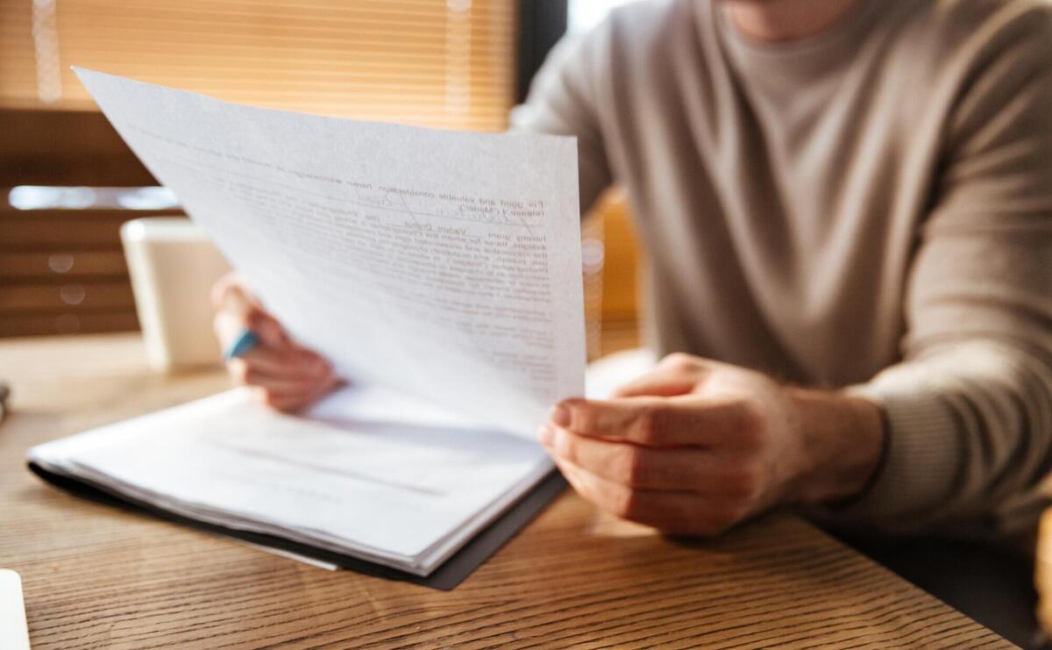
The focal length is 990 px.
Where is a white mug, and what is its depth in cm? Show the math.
Pixel: (174, 289)
Edge pixels: (161, 217), (186, 366)
Apparent size = √((186 - 161)² + (366 - 217)²) = 151 px
Physical size ≈ 11.1 cm
Distance from the camera = focal length · physical size / apparent size = 990 · 11.1 / 151 = 72.8 cm
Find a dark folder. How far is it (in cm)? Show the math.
Pixel: (433, 580)
Edge pixels: (30, 466), (505, 542)
Apparent size = √((505 - 30)² + (542 - 466)²) = 481 px
Physical size ≈ 22.4 cm
Distance from the camera = focal length · physical size / apparent size = 990 · 22.4 / 481 = 46.1 cm
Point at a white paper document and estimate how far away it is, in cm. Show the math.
Pixel: (323, 467)
Edge pixels: (28, 459), (550, 467)
Apparent size = √((550 - 28)² + (467 - 459)²) = 522 px
Physical size ≈ 26.8 cm
Distance from the camera = focal length · physical size / apparent size = 990 · 26.8 / 522 = 50.8 cm
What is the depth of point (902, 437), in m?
0.522
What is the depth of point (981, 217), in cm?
66.1
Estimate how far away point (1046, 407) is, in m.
0.574
